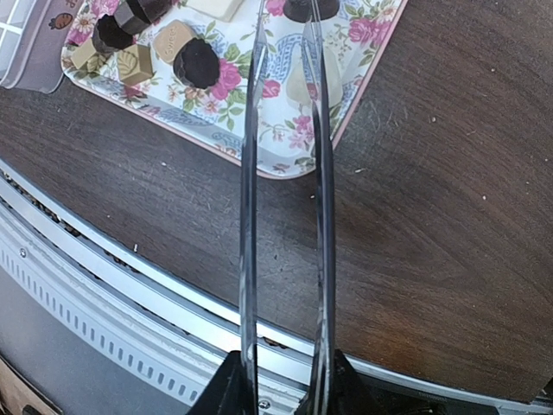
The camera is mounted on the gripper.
The gripper-frame move from the fingertips to the pink floral tray near [208, 117] is 4.6 cm left, 6.8 cm up and 11.4 cm forward.
